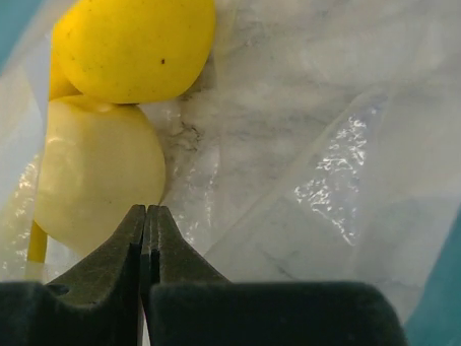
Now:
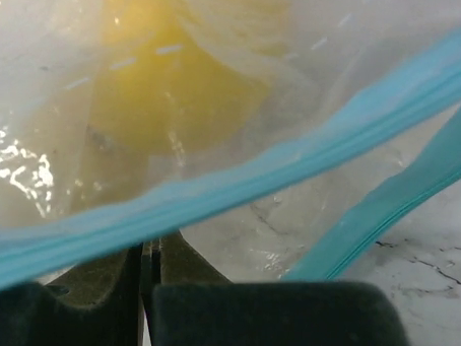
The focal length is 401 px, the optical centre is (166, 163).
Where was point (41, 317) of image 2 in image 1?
on the gripper
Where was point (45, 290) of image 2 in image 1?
on the gripper
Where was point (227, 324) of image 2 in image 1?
on the gripper
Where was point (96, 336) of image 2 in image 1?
on the gripper
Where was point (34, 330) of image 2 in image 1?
on the gripper
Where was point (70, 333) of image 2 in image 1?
on the gripper
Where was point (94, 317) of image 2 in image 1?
on the gripper
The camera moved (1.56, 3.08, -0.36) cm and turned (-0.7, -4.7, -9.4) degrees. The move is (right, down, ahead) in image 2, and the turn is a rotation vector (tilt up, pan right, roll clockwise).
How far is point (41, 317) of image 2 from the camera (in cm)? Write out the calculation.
Same point in image 1: it moves with the camera, so can't triangulate
Depth ≈ 3.2 cm
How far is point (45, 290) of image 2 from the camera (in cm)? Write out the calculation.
Same point in image 1: it moves with the camera, so can't triangulate
Depth ≈ 3.3 cm
